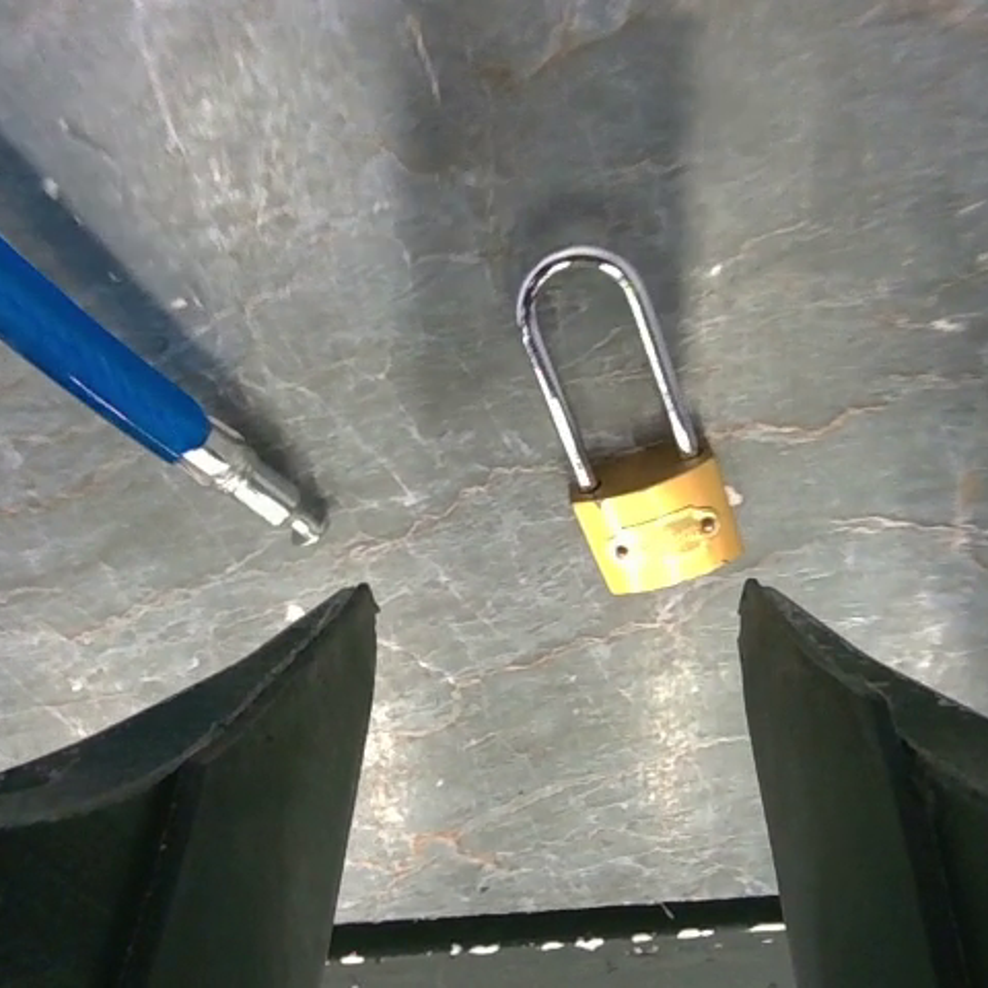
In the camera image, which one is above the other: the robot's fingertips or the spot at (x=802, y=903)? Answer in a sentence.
In the camera image, the robot's fingertips are above the spot at (x=802, y=903).

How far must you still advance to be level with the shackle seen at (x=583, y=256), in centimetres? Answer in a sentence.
Along where the gripper points, the separation between its tips and the shackle seen at (x=583, y=256) is 5.3 centimetres.

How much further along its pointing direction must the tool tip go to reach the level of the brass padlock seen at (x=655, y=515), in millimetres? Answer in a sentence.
The gripper's remaining advance to be level with the brass padlock seen at (x=655, y=515) is 28 millimetres.

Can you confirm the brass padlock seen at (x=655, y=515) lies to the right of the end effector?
Yes

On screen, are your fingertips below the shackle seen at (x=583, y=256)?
Yes.

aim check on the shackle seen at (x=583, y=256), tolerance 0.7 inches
No

